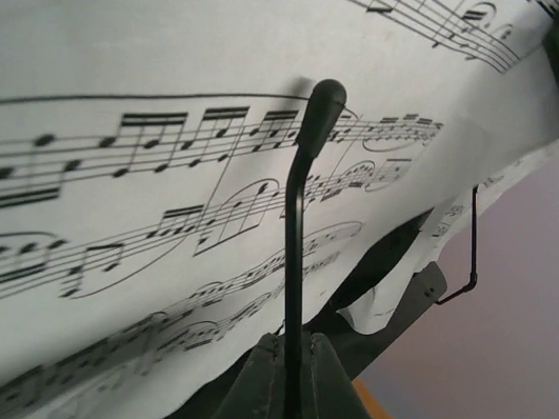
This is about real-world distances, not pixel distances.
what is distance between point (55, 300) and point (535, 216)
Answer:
68.6 centimeters
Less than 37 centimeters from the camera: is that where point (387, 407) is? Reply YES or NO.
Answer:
NO
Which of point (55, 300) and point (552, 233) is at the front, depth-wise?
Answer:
point (55, 300)
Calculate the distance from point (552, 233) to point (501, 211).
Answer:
7.8 centimeters
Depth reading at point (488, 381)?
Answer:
71.3 centimeters
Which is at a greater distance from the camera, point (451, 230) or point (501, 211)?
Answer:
point (501, 211)
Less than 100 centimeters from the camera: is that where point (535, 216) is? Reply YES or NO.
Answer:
YES
